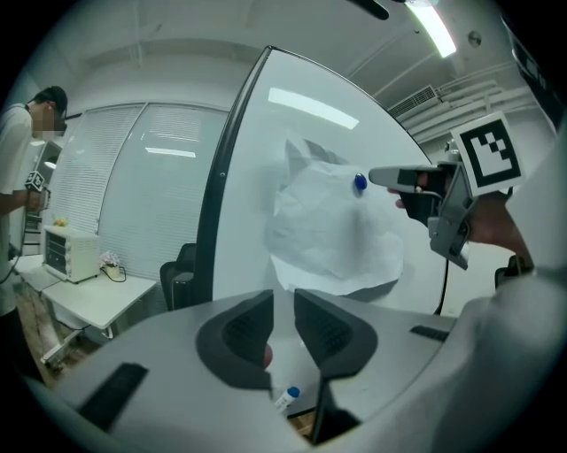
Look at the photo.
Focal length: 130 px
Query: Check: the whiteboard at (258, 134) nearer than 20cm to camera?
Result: Yes
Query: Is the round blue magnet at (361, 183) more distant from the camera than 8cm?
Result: Yes
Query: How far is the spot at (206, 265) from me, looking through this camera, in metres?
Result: 0.11
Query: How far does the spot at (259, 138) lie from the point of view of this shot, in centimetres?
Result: 15
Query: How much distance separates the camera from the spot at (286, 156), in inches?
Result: 6
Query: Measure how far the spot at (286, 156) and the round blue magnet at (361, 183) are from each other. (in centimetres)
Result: 13
